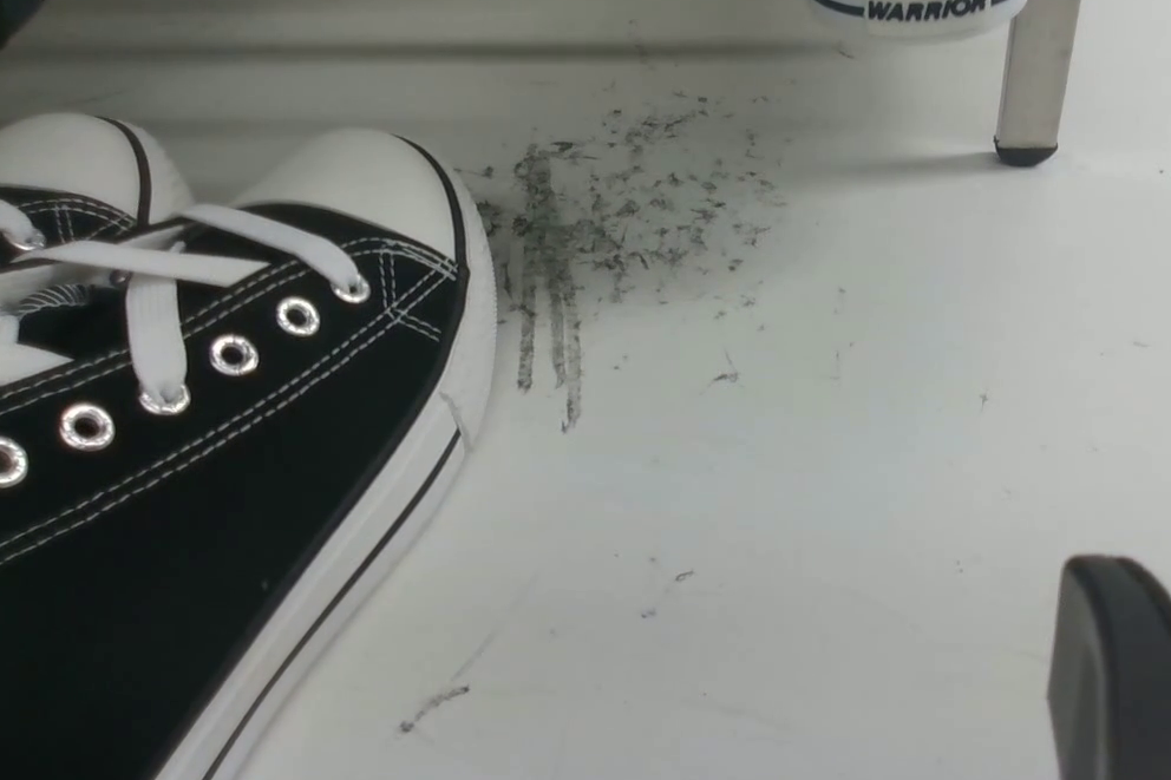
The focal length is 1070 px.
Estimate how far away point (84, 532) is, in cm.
19.8
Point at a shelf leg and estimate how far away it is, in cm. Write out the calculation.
Pixel: (1037, 51)
Opposite edges: (1007, 48), (1071, 59)
Span in pixels = sqrt((1071 - 1007)^2 + (59 - 48)^2) = 65 px
Physical span ≈ 2.1 cm
Depth = focal length * physical span / span in pixels = 1070 * 2.1 / 65 = 34.6 cm
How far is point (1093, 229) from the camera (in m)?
0.355
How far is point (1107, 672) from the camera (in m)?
0.089
